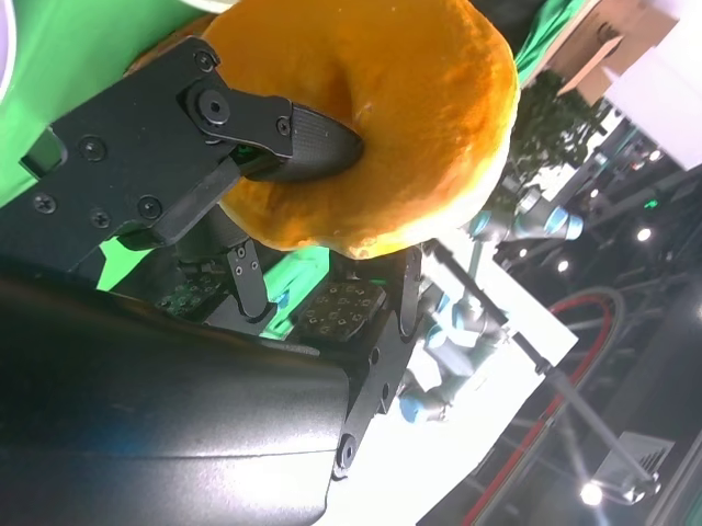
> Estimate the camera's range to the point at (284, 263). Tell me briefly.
The camera is 0.86 meters from the point at (284, 263).
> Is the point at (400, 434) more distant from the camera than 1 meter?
yes
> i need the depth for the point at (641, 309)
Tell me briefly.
3.93 meters, roughly.
